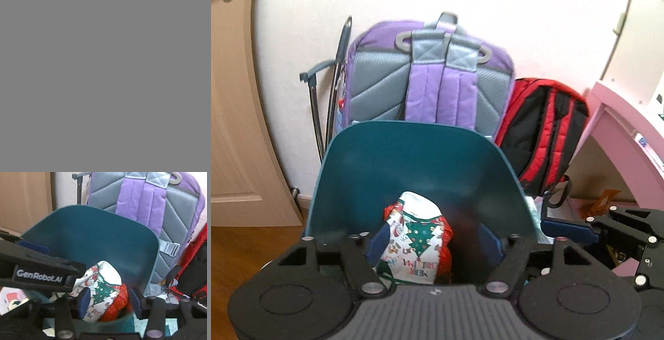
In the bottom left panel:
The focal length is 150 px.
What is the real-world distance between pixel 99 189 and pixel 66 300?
1.162 ft

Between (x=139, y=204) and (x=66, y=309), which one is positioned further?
(x=139, y=204)

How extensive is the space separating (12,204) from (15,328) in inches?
36.40

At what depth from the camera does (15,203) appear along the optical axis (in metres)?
0.734

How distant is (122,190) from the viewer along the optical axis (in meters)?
0.323

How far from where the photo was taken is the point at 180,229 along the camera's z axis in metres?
0.329

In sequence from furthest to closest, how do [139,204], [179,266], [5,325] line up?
[179,266] → [139,204] → [5,325]

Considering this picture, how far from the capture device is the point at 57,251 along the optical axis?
35.3cm

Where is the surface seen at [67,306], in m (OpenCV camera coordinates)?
(-0.021, 0.029, 0.083)

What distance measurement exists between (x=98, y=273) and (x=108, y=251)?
0.064m

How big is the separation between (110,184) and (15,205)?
670 mm

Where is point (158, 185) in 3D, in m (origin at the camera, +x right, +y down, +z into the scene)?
(0.116, -0.149, 0.280)

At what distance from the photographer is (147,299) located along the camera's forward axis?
0.314 ft

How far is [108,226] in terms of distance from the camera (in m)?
0.336

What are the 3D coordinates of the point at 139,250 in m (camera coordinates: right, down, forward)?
(0.077, -0.012, 0.322)

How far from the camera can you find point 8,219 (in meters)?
0.851

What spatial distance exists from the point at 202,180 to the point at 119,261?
0.364 meters

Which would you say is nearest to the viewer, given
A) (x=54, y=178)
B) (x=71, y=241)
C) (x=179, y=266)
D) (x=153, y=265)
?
(x=153, y=265)

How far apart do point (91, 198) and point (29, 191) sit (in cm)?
44.3

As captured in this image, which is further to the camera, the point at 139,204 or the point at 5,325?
the point at 139,204

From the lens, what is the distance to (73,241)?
377 mm

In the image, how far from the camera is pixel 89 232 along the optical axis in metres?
0.361
